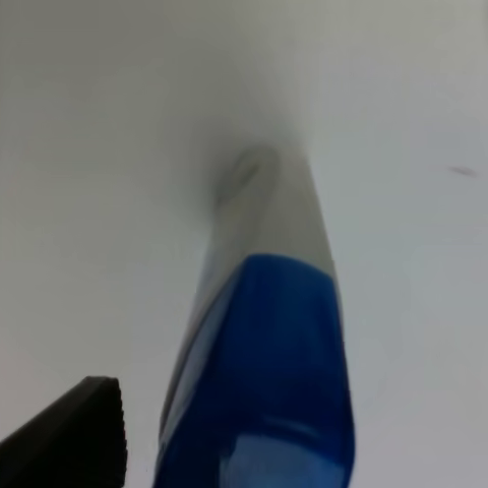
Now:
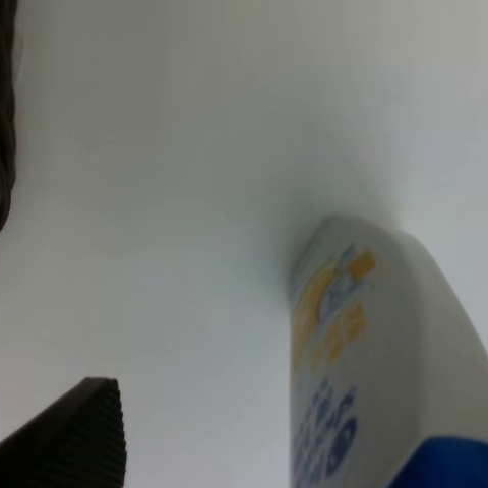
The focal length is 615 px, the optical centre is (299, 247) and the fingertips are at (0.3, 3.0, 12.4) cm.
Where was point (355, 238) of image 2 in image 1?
[257, 160]
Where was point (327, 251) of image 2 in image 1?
[241, 173]
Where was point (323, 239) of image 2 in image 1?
[241, 166]
